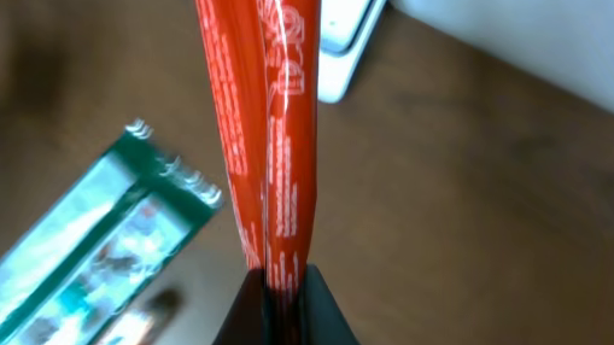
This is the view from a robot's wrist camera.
the point at (396, 127) camera range - 445mm.
Distance (the point at (259, 3), the point at (604, 30)) - 405mm.
the point at (259, 3) depth estimate - 73mm.
the point at (604, 30) depth from viewpoint - 359mm.
the point at (202, 171) distance from lens - 428mm.
the point at (390, 253) depth value - 417mm.
the point at (94, 169) camera distance - 422mm.
the point at (436, 255) z-depth - 418mm.
